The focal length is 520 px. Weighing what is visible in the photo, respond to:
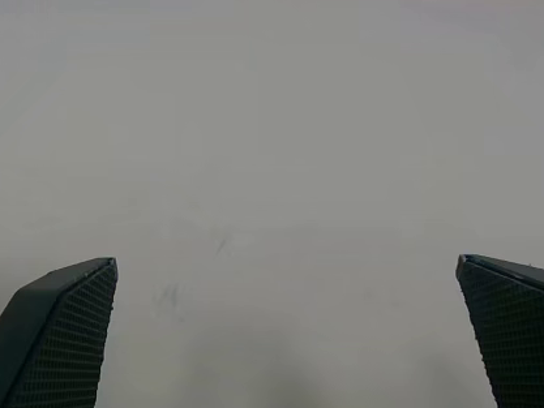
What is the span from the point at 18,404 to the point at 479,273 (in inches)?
3.17

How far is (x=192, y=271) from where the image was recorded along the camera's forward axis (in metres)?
0.193

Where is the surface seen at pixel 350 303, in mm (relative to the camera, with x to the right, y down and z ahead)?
(27, 34, 179)

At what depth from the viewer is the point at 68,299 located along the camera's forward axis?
0.249 feet

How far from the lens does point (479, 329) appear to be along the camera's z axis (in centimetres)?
9.9

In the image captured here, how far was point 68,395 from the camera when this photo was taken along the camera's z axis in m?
0.074

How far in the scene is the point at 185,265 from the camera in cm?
19.6

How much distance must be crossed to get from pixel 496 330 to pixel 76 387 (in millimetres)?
72

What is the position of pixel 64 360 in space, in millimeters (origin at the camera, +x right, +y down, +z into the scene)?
(-31, 23, 73)

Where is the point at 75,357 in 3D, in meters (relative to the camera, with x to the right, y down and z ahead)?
(-0.031, 0.024, 0.077)

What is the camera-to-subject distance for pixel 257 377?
156 mm

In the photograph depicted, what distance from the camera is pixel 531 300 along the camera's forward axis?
83 millimetres

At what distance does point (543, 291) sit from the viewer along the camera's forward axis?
0.081m

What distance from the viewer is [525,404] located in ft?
0.273
